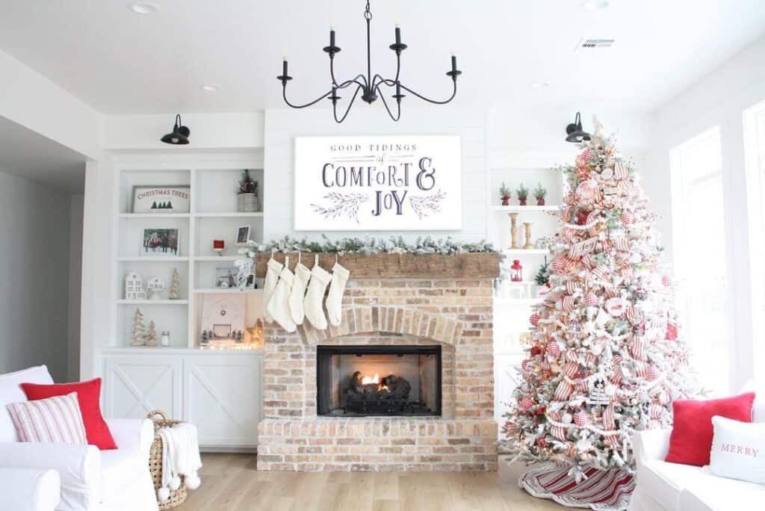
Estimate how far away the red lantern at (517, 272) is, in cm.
539.6
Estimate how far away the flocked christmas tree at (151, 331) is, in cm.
541.4
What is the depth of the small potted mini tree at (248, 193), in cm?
535.5
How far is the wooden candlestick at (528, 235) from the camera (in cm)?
533.6
